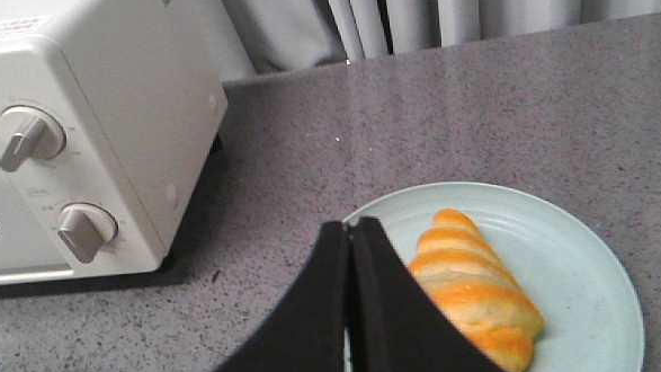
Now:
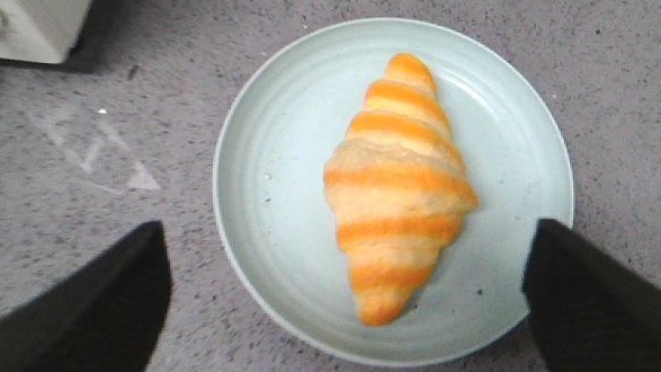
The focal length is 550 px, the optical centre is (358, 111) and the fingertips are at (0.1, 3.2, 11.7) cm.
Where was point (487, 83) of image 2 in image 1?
[528, 223]
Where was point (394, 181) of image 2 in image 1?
[450, 299]
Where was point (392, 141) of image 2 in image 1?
[442, 269]
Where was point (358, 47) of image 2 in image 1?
[405, 217]
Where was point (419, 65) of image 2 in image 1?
[459, 215]
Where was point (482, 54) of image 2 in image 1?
[514, 197]
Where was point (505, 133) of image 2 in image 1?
[559, 264]
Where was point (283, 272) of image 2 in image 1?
out of view
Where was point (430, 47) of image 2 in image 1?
[468, 204]
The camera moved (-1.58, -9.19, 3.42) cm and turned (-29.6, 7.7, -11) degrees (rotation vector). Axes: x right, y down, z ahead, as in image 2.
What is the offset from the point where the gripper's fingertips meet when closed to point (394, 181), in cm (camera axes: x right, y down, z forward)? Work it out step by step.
Same point in image 1: (450, 299)
Lens distortion: small
Corrected for the turn = (450, 299) rotated by (29.6, -7.7, 11) degrees = (363, 14)
Disparity in y = 14 − 181 = -167 px
Pixels from centre = 14 − 111 = -97 px
Depth = (focal length × move down − pixels from centre × move ahead) ÷ disparity = (550 × (-9.19) − (-97) × 3.42) ÷ (-167) = (-5054.5 − (-331.74)) ÷ (-167) = -4722.76 ÷ (-167) = 28.3 cm
Right of the camera = (x − centre x) × depth ÷ focal length = (394 − 358) × 28.3 ÷ 550 = 1.9 cm
Down from the camera = (y − centre y) × depth ÷ focal length = (181 − 111) × 28.3 ÷ 550 = 3.6 cm
From the fingertips = (right, down, depth) − fingertips = (1.9, 3.6, 28.3) − (0.1, 3.2, 11.7) = (1.8, 0.4, 16.6) cm
Would closing now pinch that exact spot? no
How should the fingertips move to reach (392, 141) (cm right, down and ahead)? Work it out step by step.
Same point in image 1: (442, 269)
Lens distortion: small
Corrected for the turn = (442, 269) rotated by (29.6, -7.7, 11) degrees = (362, -15)
Disparity in y = -15 − 141 = -156 px
Pixels from centre = -15 − 111 = -126 px
Depth = (focal length × move down − pixels from centre × move ahead) ÷ disparity = (550 × (-9.19) − (-126) × 3.42) ÷ (-156) = (-5054.5 − (-430.92)) ÷ (-156) = -4623.58 ÷ (-156) = 29.6 cm
Right of the camera = (x − centre x) × depth ÷ focal length = (392 − 358) × 29.6 ÷ 550 = 1.8 cm
Down from the camera = (y − centre y) × depth ÷ focal length = (141 − 111) × 29.6 ÷ 550 = 1.6 cm
From the fingertips = (right, down, depth) − fingertips = (1.8, 1.6, 29.6) − (0.1, 3.2, 11.7) = (1.7, -1.6, 17.9) cm
Would closing now pinch that exact spot? no
